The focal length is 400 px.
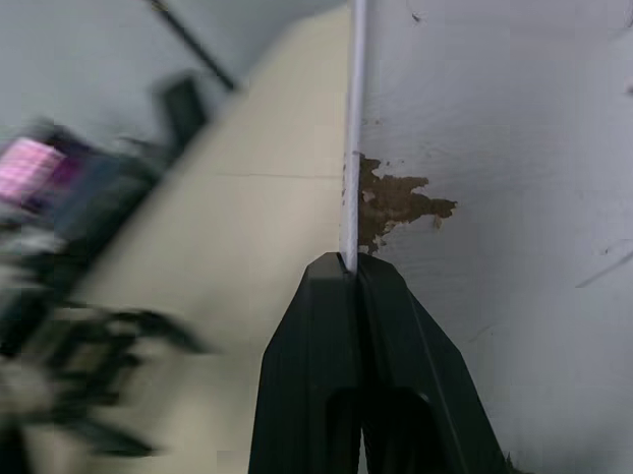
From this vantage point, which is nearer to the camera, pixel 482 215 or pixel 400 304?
pixel 400 304

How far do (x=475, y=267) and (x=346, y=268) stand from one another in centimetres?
4.5

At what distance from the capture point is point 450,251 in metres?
0.110

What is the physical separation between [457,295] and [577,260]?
0.132 ft

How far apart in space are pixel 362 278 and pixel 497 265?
5.2 cm

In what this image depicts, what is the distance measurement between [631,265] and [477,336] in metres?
0.055

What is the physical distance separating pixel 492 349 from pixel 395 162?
0.056m

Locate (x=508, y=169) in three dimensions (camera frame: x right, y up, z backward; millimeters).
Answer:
(58, 20, -122)

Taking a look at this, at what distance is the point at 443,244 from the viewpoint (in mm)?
110

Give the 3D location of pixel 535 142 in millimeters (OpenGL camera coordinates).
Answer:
(70, 30, -128)

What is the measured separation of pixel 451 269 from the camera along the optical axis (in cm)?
10.9

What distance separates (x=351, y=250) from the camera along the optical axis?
9.0 centimetres

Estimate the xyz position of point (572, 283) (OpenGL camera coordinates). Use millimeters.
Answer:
(73, -13, -114)

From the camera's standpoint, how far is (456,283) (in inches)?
4.27

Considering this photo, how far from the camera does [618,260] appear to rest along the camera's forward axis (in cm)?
11.8

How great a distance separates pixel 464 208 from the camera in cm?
11.4

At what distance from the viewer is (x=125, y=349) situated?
0.262 metres

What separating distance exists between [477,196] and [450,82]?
0.038 meters

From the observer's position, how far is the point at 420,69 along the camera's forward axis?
0.124 meters

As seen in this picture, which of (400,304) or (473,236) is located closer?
(400,304)
